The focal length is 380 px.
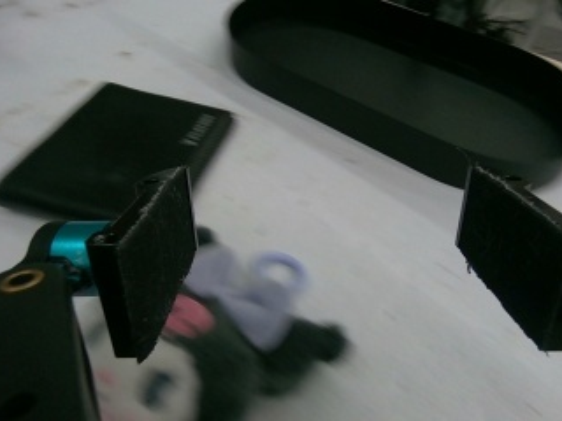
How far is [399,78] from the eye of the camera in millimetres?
315

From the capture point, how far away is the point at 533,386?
16.1 centimetres

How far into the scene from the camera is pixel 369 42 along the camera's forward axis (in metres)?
0.35

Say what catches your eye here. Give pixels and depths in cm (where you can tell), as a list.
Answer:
- case [113, 149]: 22.9 cm
- doll [232, 349]

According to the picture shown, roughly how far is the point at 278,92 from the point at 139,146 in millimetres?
111

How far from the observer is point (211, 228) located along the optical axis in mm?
211

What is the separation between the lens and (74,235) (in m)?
0.09

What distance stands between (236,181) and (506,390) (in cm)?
17.5

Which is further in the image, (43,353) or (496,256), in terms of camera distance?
(496,256)

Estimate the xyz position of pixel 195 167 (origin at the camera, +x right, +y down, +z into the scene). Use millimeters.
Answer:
(-50, -25, 227)

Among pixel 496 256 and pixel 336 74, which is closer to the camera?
pixel 496 256

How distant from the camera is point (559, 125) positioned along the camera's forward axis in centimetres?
27.8

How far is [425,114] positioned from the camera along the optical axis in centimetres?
28.2

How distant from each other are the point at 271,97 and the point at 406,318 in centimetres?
19.1

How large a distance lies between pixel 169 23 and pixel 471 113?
0.29m

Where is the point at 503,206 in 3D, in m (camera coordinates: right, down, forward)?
(0.053, -0.001, 0.088)

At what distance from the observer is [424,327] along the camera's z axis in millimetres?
178

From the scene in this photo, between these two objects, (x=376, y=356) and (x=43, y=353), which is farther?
(x=376, y=356)
